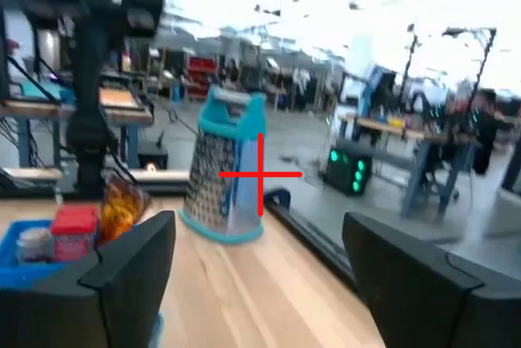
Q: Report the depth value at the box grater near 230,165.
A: 51.5 cm.
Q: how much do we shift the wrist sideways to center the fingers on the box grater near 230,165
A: 1.6 cm to the left.
